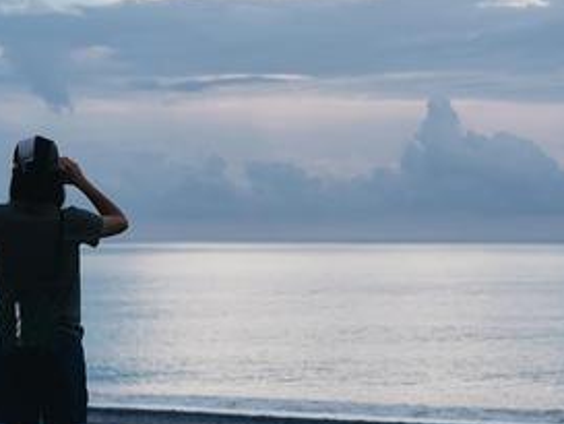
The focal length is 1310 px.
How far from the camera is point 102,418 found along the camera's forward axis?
30701mm

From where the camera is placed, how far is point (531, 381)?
4444cm

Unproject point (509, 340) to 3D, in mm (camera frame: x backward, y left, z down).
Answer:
(-63824, -11142, 6298)

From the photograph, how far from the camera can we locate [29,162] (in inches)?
340

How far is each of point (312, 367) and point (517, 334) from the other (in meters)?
21.1

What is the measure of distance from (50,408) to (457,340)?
57.3 m

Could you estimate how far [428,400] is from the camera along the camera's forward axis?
130 feet

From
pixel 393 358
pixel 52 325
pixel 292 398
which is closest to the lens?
pixel 52 325

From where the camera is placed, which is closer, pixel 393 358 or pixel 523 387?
pixel 523 387

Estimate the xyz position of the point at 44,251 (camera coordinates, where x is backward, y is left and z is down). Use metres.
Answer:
(-8.69, 1.54, 0.25)

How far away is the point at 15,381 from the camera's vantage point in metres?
8.81

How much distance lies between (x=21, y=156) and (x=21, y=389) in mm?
1542

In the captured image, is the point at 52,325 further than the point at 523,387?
No

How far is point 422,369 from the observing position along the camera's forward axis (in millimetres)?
49996

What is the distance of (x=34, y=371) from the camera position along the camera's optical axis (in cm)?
881

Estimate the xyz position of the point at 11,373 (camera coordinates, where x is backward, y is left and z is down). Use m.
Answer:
(-8.83, 1.77, 1.06)

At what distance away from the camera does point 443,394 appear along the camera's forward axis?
4123cm

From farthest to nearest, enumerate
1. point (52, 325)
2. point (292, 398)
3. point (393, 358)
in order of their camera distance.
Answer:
point (393, 358) → point (292, 398) → point (52, 325)

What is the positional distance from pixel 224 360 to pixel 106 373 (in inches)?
216

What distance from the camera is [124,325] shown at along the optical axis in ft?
251

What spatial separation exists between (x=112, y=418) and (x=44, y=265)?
2270cm

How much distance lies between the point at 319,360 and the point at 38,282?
4450 cm
